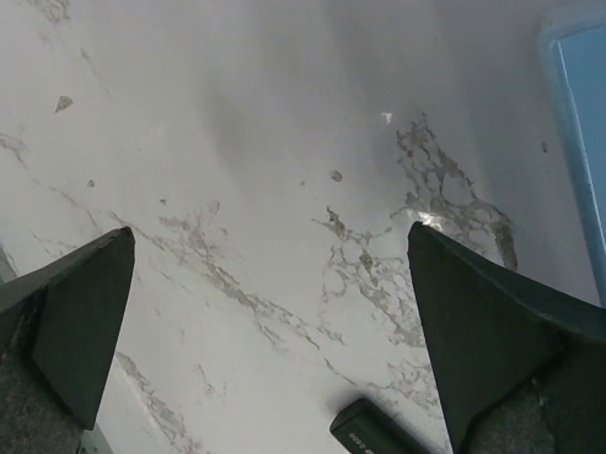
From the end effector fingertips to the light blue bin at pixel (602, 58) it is 106 millimeters.
